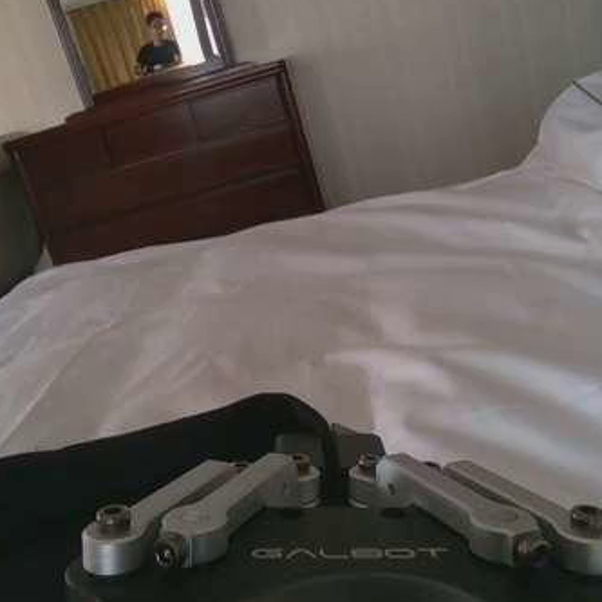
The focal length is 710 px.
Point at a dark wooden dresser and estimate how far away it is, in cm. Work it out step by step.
Position in the image: (174, 161)
Endpoints: (27, 194), (300, 127)
Span in pixels = √((300 − 27)² + (194 − 127)²) = 281 px
True span ≈ 113.2 cm
Depth = focal length × true span ÷ span in pixels = 710 × 113.2 ÷ 281 = 286.0 cm
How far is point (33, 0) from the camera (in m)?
3.052
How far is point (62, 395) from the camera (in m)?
0.809
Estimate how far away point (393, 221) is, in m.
1.149
